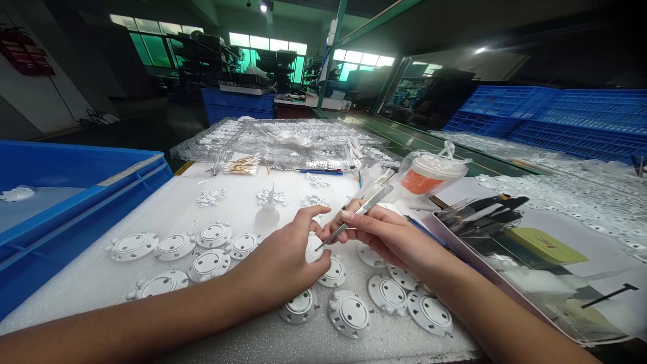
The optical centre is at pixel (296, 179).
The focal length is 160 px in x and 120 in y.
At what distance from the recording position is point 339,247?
0.765ft

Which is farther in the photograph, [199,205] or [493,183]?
[493,183]

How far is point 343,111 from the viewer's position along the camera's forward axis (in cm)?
171.5

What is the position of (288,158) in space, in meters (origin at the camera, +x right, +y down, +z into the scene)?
(-0.020, -0.070, 0.401)

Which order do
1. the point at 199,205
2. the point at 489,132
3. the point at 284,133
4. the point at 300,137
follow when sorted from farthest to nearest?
the point at 489,132 > the point at 284,133 > the point at 300,137 > the point at 199,205

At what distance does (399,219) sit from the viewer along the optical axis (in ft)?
0.540

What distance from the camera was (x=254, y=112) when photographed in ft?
5.081

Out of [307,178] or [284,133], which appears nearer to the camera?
[307,178]

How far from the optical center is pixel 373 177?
0.354 m

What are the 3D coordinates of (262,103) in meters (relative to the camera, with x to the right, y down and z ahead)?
(-0.322, -0.974, 1.533)

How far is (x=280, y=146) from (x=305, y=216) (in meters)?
0.316

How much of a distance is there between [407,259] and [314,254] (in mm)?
87

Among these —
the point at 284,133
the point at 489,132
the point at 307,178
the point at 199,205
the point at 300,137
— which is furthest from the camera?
the point at 489,132

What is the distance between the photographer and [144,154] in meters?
0.322

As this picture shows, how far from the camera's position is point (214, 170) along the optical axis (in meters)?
0.361

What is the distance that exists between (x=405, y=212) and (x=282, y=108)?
5.875 ft

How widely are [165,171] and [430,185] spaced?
1.864 feet

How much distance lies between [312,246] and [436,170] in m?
0.277

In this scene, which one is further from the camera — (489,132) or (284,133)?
(489,132)

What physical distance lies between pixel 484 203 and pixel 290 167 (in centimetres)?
36.5

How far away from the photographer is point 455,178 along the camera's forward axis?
0.288 meters

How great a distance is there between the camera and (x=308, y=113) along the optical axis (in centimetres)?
174.7

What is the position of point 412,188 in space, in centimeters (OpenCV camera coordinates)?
(24.5, 2.6, 33.2)
